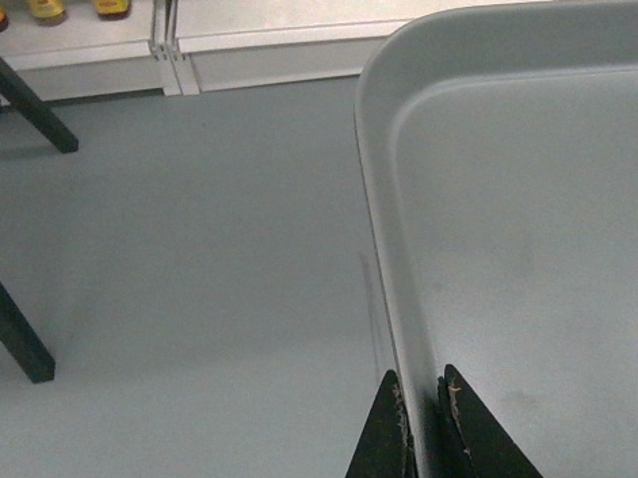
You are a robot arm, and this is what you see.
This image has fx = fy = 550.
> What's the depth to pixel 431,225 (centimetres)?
Roughly 12.1 cm
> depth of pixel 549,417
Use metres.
Roughly 0.097 m
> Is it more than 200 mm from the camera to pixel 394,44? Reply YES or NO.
NO
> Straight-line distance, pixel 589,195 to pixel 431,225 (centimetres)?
Roughly 4.0 cm
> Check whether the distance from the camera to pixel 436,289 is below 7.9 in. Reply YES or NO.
YES
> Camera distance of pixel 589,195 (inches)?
Roughly 4.9 in
